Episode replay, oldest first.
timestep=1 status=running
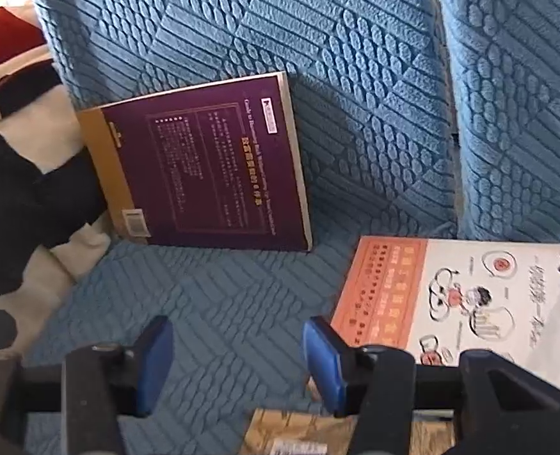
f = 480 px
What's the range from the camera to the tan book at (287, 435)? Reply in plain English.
Roughly 27.5 centimeters from the viewpoint.

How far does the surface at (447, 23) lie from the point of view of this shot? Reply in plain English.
Its depth is about 27.4 centimeters.

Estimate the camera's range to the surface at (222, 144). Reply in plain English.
It's 38.7 centimeters away.

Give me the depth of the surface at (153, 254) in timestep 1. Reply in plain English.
The depth is 45.9 centimeters.

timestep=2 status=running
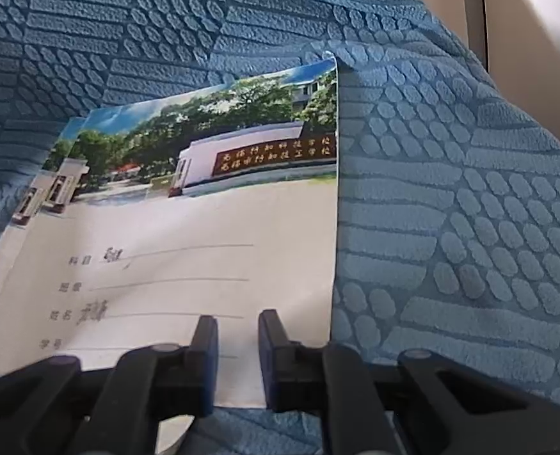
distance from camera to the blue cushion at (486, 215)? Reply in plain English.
19.7 centimeters, roughly.

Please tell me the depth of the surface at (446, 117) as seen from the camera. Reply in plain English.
Depth: 23.5 centimeters.

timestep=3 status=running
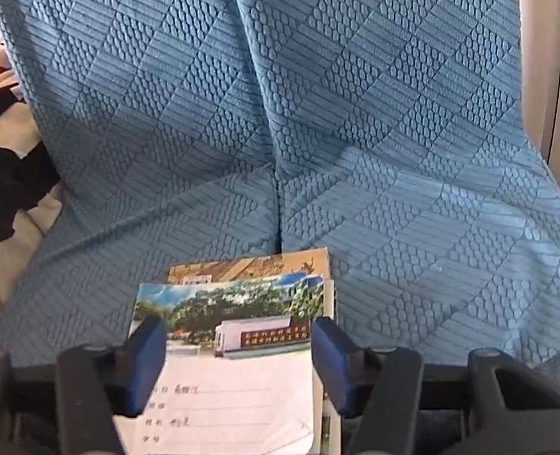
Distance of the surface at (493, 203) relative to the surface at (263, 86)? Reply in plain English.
~32.4 centimeters

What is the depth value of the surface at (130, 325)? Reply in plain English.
Approximately 52.4 centimeters.

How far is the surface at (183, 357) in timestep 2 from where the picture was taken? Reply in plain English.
It's roughly 9.8 centimeters from the lens.

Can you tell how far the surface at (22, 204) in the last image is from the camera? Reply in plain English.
Estimated at 63.1 centimeters.

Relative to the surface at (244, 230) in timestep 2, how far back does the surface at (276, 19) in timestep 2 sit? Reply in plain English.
5.3 centimeters farther.

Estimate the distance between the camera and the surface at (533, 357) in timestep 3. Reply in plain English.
39.6 centimeters.

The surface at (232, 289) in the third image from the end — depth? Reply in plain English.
Its depth is about 39.3 centimeters.

